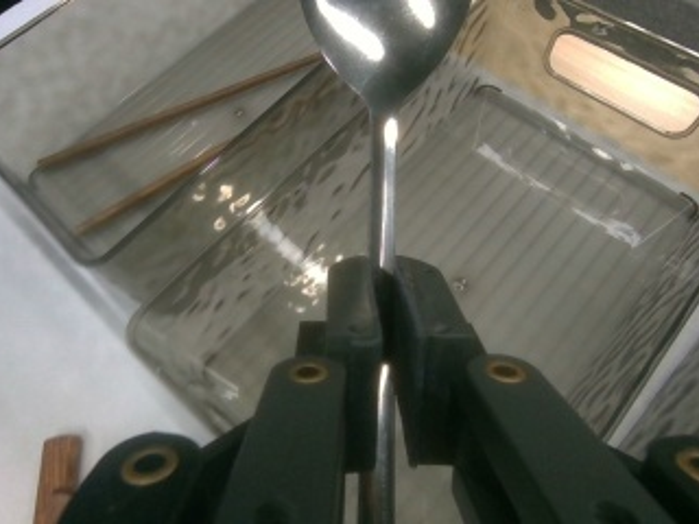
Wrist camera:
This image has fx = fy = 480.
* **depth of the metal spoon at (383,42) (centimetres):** 8.2
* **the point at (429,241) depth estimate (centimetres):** 27.1
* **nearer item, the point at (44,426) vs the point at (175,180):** point at (44,426)
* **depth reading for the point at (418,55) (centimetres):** 8.2
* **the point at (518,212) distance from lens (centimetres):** 27.6
